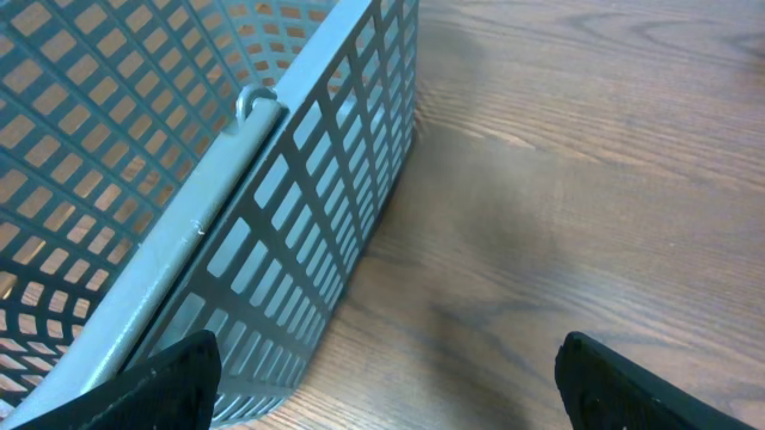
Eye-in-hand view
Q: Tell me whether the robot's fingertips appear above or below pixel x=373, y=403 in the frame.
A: above
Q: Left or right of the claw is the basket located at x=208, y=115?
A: left
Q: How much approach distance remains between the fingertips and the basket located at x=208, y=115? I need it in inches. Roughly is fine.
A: 15
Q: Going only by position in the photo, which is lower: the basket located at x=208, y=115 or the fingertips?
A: the fingertips
